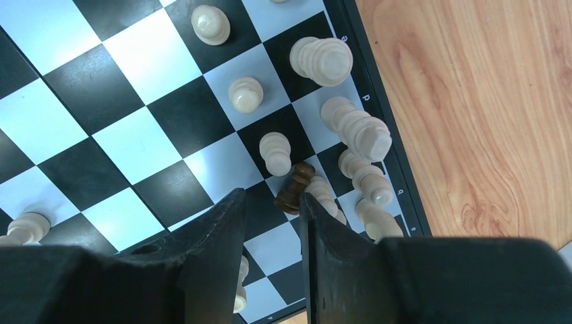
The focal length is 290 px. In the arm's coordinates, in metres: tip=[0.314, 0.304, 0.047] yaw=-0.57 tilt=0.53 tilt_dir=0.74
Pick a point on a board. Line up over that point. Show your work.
Board: pixel (129, 141)
Spot straight below the gripper: (269, 183)
Gap right in the image ≈ -0.070 m
Gap up in the image ≈ 0.029 m
Image right, in the arm's axes = (cos(yaw), sin(yaw)) = (cos(-0.57), sin(-0.57)) = (0.842, -0.540)
Image up, in the arm's axes = (-sin(yaw), cos(yaw)) = (0.540, 0.842)
Move = gap right * image right + gap up * image up = -0.070 * (0.842, -0.540) + 0.029 * (0.540, 0.842) = (-0.043, 0.062) m
Target = tip + move = (0.314, 0.304) + (-0.043, 0.062) = (0.271, 0.366) m
Length of the move = sqrt((-0.043)^2 + 0.062^2) = 0.075 m
Lined up before the move (within 0.02 m)? 0.075 >= 0.02, so no
